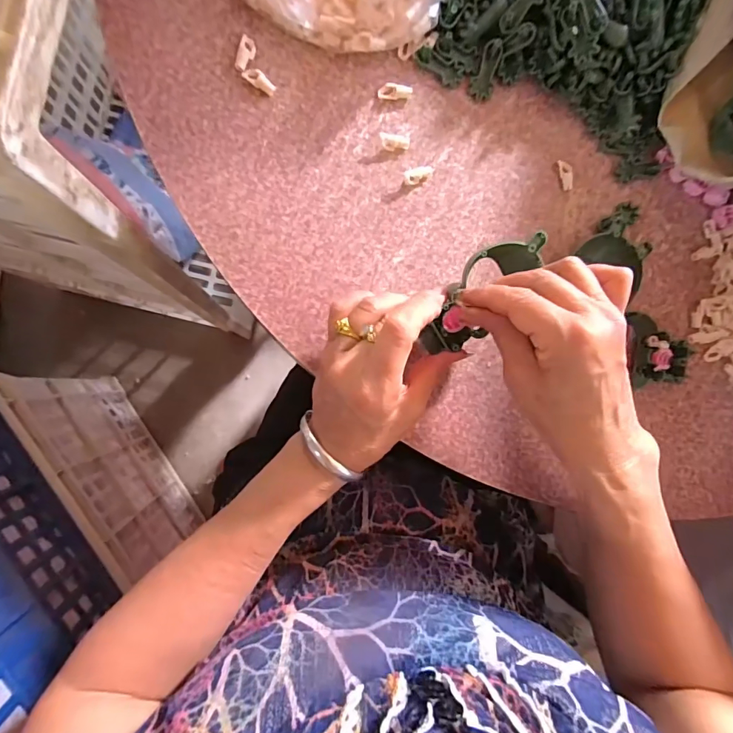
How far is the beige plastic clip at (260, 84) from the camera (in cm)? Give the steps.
Opposite edges: (244, 69), (275, 92)
Real size ≈ 2.7 cm
Apparent size = √((275 − 244)² + (92 − 69)²) = 39 px
Focal length ≈ 430 px
Depth = focal length × real size / apparent size = 430 × 2.7 / 39 = 29.8 cm
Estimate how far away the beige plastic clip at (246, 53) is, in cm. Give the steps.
Opposite edges: (250, 37), (241, 72)
Real size ≈ 2.5 cm
Apparent size = √((250 − 241)² + (72 − 37)²) = 36 px
Depth = focal length × real size / apparent size = 430 × 2.5 / 36 = 29.9 cm
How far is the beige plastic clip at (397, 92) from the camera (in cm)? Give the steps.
Opposite edges: (377, 90), (412, 93)
Real size ≈ 2.6 cm
Apparent size = √((412 − 377)² + (93 − 90)²) = 35 px
Depth = focal length × real size / apparent size = 430 × 2.6 / 35 = 31.9 cm
